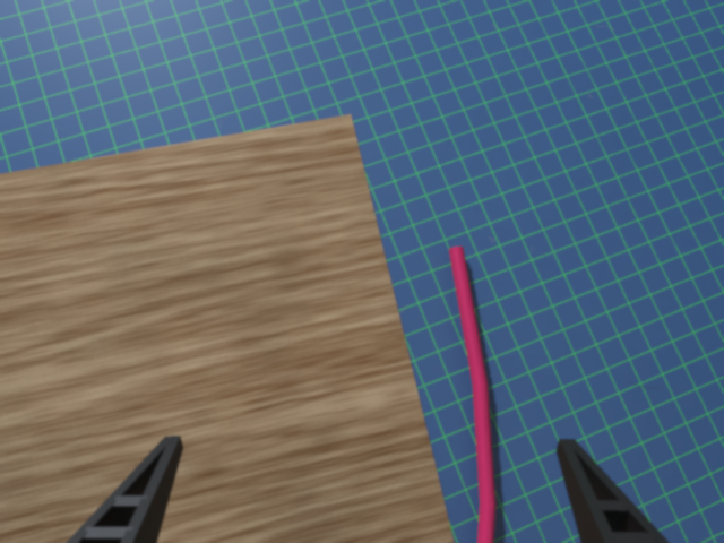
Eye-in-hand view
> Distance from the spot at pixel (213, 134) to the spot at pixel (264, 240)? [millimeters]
48 mm
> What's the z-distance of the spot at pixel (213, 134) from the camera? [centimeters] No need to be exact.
22 cm
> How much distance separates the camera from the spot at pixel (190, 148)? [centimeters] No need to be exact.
22 cm
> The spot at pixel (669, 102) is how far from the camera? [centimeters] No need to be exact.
24 cm
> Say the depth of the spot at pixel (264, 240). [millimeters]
215 mm
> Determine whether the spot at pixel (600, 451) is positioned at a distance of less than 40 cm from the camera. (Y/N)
Y
